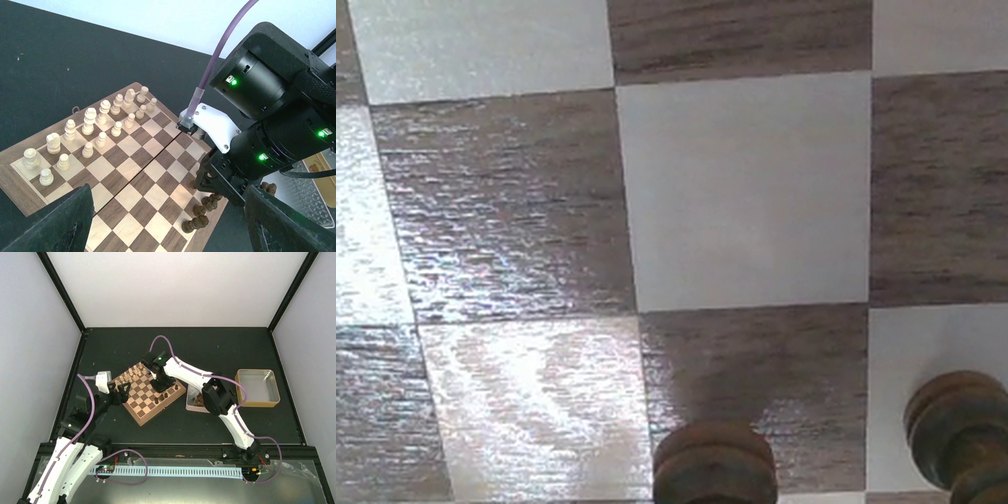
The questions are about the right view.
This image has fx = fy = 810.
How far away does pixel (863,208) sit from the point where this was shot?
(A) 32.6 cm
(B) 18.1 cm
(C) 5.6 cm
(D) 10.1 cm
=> D
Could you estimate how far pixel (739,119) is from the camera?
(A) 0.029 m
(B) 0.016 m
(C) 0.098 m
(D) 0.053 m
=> C
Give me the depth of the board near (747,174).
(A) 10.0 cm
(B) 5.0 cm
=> A
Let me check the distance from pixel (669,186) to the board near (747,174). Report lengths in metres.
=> 0.010 m.
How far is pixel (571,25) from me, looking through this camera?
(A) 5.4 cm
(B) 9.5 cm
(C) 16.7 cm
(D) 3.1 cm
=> B
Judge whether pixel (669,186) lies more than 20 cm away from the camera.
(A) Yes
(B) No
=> B
